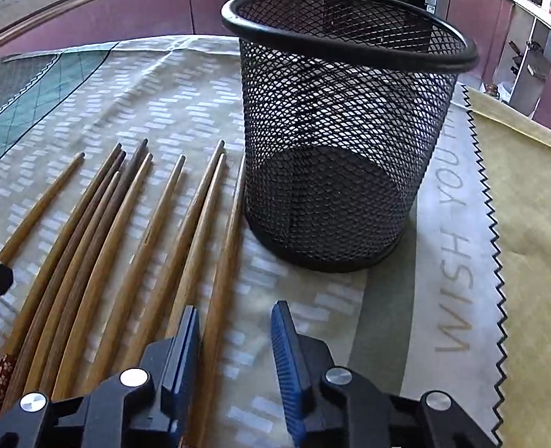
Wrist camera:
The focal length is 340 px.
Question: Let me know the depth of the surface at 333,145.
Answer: 9.8 centimeters, roughly.

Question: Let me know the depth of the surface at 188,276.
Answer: 13.5 centimeters, roughly.

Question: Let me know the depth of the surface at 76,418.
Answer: 5.8 centimeters, roughly.

